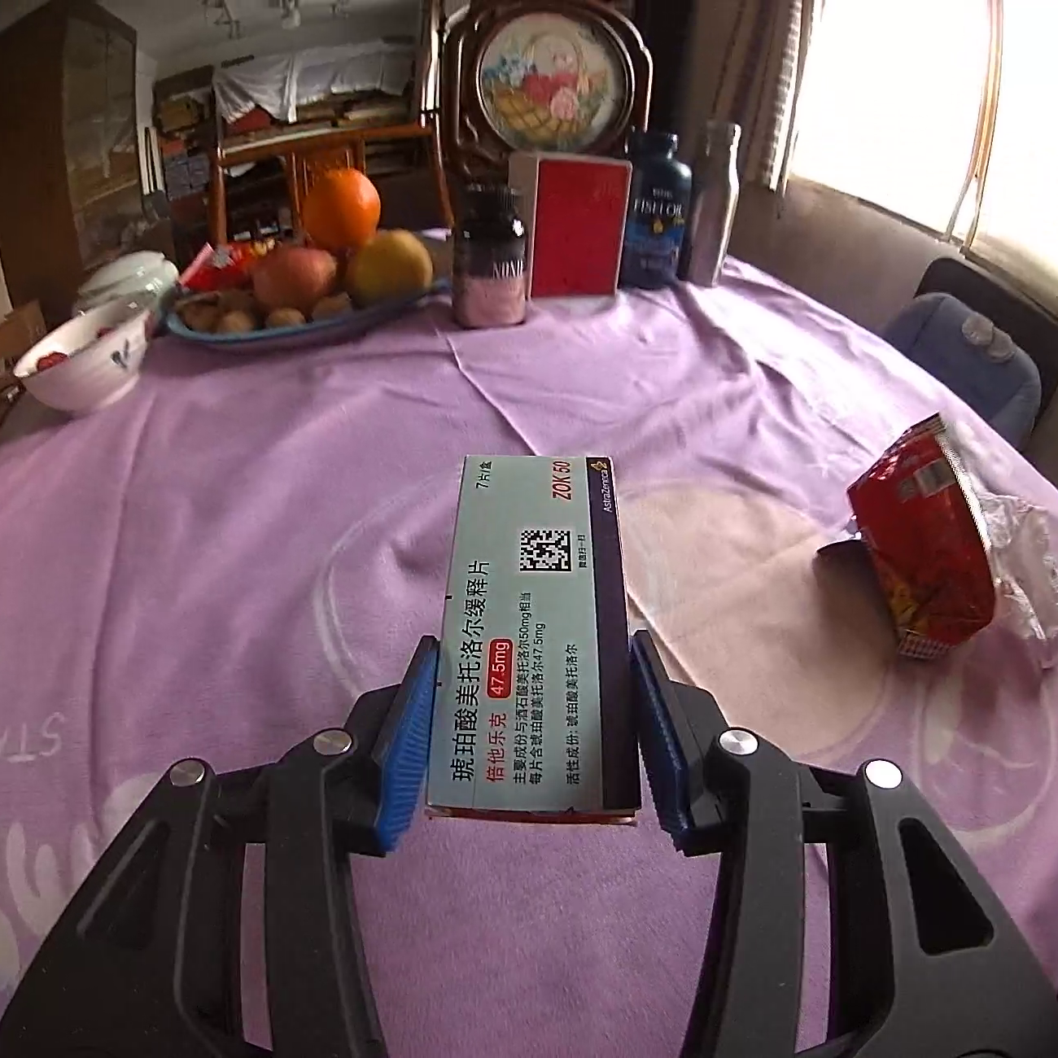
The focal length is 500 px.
If the aim is to nudge the fish oil bottle seen at [658, 212] so it ends up further from the dark jar, should the gripper contact the fish oil bottle seen at [658, 212] on its right or left side from the camera's perspective?
1: right
2: left
2
The fruit tray seen at [267, 334] would linger in the frame longest under a pan in which direction, right or left?
1: right
2: left
2
Would a gripper entering from the left border of the photo reach the metal bottle seen at [711, 204] sooner than one entering from the right border?
1: yes
2: no
2
If motion from the fish oil bottle seen at [658, 212]'s position to the dark jar's position continued one more equal step, would it end up to the left or right of the dark jar?
1: right
2: left
2
